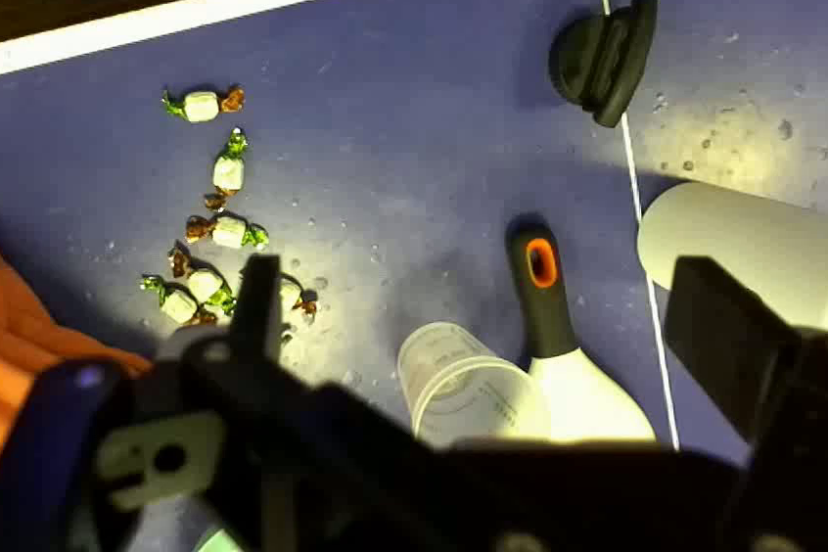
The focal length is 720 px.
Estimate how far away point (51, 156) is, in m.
0.496
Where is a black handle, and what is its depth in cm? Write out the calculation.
Pixel: (545, 307)
Endpoints: (523, 217), (554, 356)
Size in pixels = sqrt((554 - 523)^2 + (356 - 217)^2) = 142 px
Actual size: about 11.1 cm
Depth = focal length * actual size / size in pixels = 720 * 11.1 / 142 = 56.3 cm
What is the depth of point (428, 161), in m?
0.544
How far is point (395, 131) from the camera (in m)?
0.535
